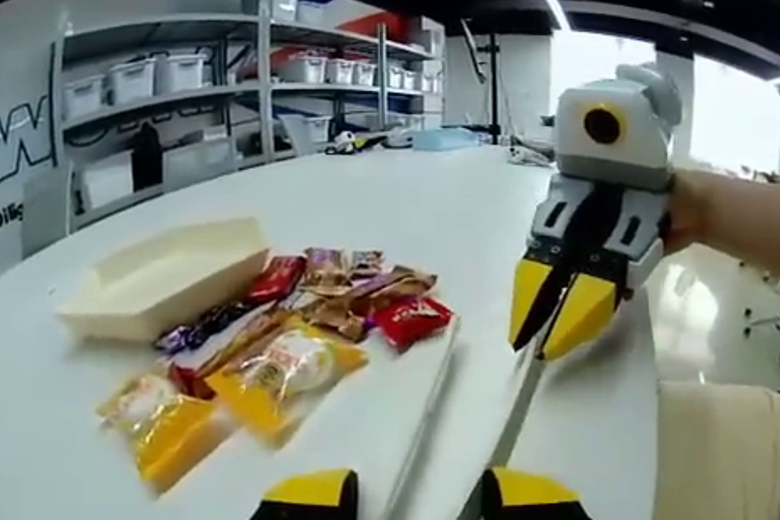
[request] If the red packet seen at (416, 318) is handed over to where the yellow packet seen at (173, 428) sits, which way does it travel in the image, right or left?
[reply] Left
[request] Rotating the picture 90 degrees counterclockwise, which would sit farther left, the red packet seen at (416, 318) or the yellow packet seen at (173, 428)?
[reply] The red packet
[request] If a sideways scanning beam hits the red packet seen at (416, 318) after the yellow packet seen at (173, 428), is it travelling toward the left or right?
[reply] Right
[request] Does a band rising from the image's bottom edge touch the red packet seen at (416, 318) before it touches the yellow packet seen at (173, 428)?
[reply] No
